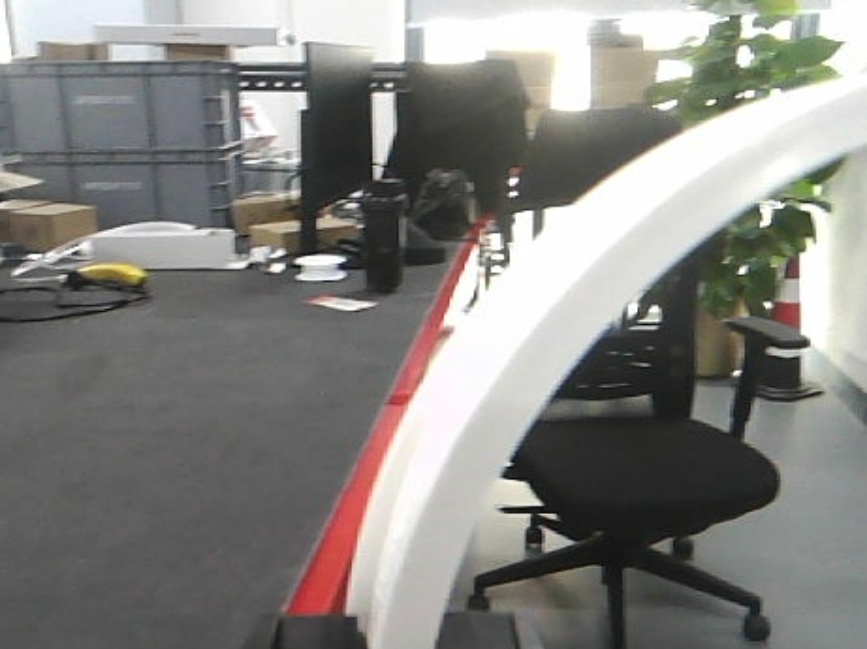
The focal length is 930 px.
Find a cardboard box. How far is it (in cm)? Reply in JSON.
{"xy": [42, 226], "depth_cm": 233.1}
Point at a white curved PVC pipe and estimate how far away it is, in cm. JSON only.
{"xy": [621, 236], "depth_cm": 9.4}
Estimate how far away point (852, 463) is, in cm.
303.1
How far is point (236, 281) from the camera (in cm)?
205.7
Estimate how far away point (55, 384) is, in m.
1.298
